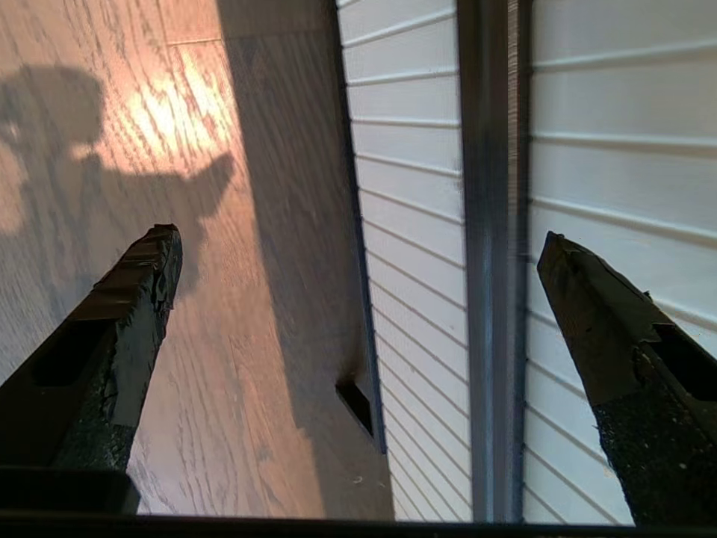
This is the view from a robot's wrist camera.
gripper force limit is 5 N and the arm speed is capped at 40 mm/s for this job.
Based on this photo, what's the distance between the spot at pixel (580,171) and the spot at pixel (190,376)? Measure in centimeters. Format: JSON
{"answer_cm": 39.2}
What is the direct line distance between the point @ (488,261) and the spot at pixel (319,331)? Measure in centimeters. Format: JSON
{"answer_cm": 31.9}
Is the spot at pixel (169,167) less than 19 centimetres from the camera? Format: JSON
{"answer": false}
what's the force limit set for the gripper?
5 N
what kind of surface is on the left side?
a brown wood-grain surface
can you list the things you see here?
two black gripper fingers, white panels with ridges, dark strips along the panels, a small black piece, and a wood-look surface with shadows on it.
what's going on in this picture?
a gripper with black, taped-looking fingers is held in front of white ridged panels with dark edging, next to a wood-grain surface lit by warm light.
